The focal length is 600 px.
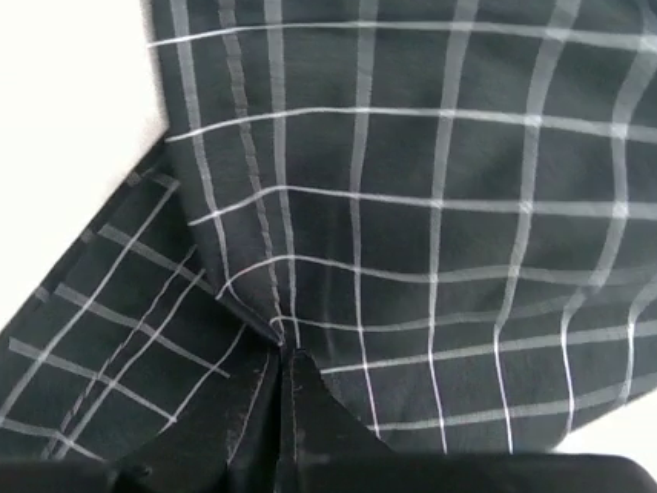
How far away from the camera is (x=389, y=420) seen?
0.17 m

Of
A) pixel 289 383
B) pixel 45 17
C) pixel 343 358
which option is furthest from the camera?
pixel 343 358

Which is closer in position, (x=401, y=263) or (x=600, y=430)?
(x=401, y=263)

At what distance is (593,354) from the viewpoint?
18.4 centimetres

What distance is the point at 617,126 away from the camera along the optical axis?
0.554 feet

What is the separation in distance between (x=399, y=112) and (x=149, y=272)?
8.0 cm

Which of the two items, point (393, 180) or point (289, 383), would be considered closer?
point (289, 383)

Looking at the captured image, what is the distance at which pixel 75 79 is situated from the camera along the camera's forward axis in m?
0.15

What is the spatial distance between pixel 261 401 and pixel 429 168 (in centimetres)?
8.6

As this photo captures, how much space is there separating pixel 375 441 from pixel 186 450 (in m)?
0.03

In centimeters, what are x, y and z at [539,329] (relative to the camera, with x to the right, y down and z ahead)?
(6.3, 2.5, 18.0)

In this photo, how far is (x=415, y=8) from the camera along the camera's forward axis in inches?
6.38

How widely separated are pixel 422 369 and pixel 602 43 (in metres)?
0.10

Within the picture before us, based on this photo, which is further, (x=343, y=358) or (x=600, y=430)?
(x=600, y=430)

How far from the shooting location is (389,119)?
0.16 meters

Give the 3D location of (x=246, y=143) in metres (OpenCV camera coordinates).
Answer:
(-0.022, -0.027, 0.161)

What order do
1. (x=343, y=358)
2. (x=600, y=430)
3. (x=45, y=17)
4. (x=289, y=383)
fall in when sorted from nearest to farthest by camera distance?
(x=289, y=383), (x=45, y=17), (x=343, y=358), (x=600, y=430)

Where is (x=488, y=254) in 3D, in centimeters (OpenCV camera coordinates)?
(4.5, 0.2, 17.0)

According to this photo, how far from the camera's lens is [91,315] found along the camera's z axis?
0.16 metres

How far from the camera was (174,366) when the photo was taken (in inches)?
6.41

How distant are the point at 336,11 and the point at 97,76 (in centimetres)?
6.4

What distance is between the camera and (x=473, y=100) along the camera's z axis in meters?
0.16

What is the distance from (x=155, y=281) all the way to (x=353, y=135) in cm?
6.7
